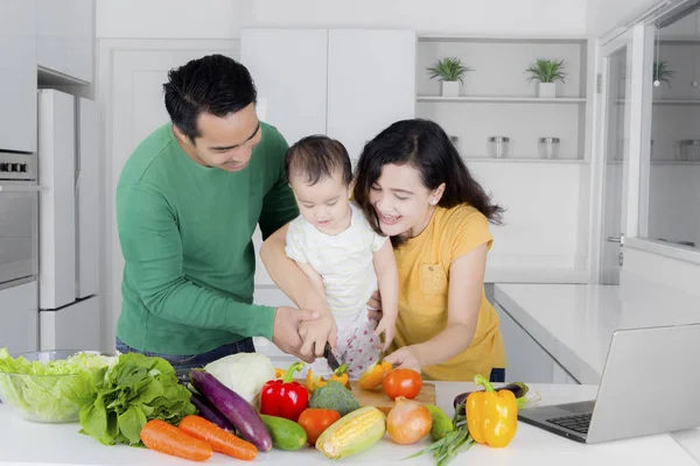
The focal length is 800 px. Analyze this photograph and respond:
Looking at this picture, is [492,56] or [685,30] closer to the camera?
[685,30]

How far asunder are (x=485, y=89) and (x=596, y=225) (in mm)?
1105

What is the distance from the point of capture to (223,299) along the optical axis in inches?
72.8

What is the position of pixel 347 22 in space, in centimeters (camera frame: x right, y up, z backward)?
(-2, 127, -480)

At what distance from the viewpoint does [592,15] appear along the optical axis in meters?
4.73

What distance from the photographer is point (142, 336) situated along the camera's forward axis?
210cm

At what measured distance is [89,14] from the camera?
16.0ft

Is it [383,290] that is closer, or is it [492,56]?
[383,290]

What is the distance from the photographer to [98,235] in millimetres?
5031

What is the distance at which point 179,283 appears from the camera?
1.90 metres

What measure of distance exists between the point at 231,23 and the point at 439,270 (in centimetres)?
330

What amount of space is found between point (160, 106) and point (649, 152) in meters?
2.92

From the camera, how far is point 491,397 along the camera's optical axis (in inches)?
51.2

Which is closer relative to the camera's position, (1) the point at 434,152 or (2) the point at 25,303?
(1) the point at 434,152

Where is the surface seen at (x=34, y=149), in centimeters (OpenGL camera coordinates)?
(-164, 43, -414)

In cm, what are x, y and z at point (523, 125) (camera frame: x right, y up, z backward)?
(110, 69, -507)

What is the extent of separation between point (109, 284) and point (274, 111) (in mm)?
1600

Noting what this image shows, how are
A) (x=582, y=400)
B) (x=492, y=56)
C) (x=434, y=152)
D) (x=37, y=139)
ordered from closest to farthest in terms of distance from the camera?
(x=582, y=400) < (x=434, y=152) < (x=37, y=139) < (x=492, y=56)

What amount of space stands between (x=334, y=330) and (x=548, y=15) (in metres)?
3.62

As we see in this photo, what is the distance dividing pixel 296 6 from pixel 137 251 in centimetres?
326

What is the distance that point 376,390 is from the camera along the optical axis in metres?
1.61

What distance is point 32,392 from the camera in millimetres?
1386

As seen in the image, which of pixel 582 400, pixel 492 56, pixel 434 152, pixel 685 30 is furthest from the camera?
pixel 492 56
